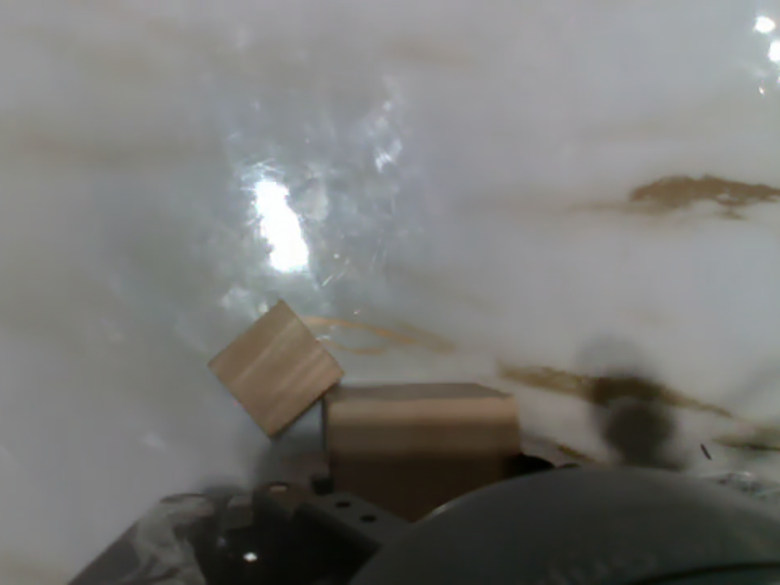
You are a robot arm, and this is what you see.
**For my lab report, what is the width of the block located at 278,371?**
I'd say 29 mm.

**Estimate the camera's range to the block located at 278,371.**
I'd estimate 219 mm.

